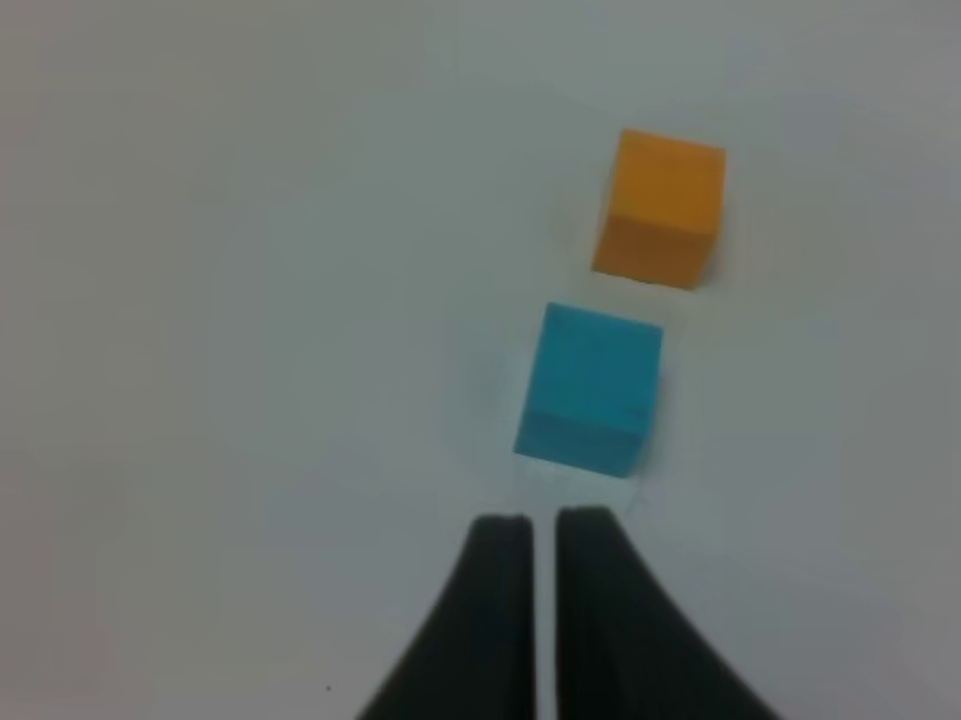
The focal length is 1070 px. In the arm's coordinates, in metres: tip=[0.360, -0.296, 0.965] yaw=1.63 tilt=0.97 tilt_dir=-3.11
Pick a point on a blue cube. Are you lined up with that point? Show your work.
Blue cube: at (588, 381)
Where the gripper would land if it went straight down: below the picture
Error right in the picture ≈ 0.036 m
Error up in the picture ≈ 0.127 m
Picture right, in the arm's axes = (cos(yaw), sin(yaw)) = (cos(1.63), sin(1.63)) = (-0.059, 0.998)
Picture up, in the arm's axes = (-sin(yaw), cos(yaw)) = (-0.998, -0.059)
Move = error right × picture right + error up × picture up = 0.036 × (-0.059, 0.998) + 0.127 × (-0.998, -0.059) = (-0.129, 0.028) m
New position = tip + move = (0.360, -0.296) + (-0.129, 0.028) = (0.231, -0.268) m
Distance to move = √((-0.129)² + 0.028²) = 0.132 m
Lined up (within 0.02 m)? 0.132 ≥ 0.02, so no
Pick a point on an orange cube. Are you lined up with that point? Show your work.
Orange cube: at (660, 208)
Where the gripper would land if it went straight down: below the picture
Error right in the picture ≈ 0.065 m
Error up in the picture ≈ 0.197 m
Picture right, in the arm's axes = (cos(yaw), sin(yaw)) = (cos(1.63), sin(1.63)) = (-0.059, 0.998)
Picture up, in the arm's axes = (-sin(yaw), cos(yaw)) = (-0.998, -0.059)
Move = error right × picture right + error up × picture up = 0.065 × (-0.059, 0.998) + 0.197 × (-0.998, -0.059) = (-0.200, 0.053) m
New position = tip + move = (0.360, -0.296) + (-0.200, 0.053) = (0.160, -0.243) m
Distance to move = √((-0.200)² + 0.053²) = 0.207 m
Lined up (within 0.02 m)? 0.207 ≥ 0.02, so no
